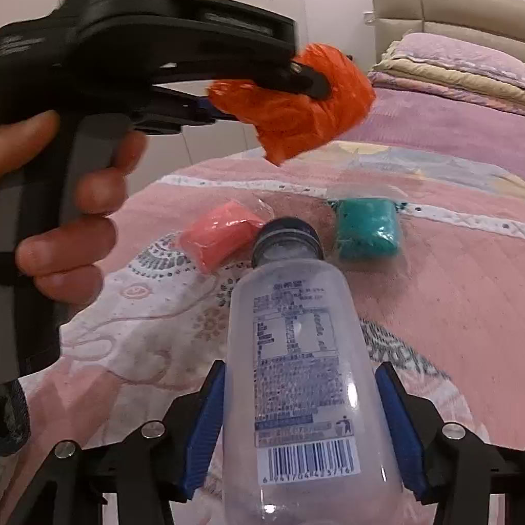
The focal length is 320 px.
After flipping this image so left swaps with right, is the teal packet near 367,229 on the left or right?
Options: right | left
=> left
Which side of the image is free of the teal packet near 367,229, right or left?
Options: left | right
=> left
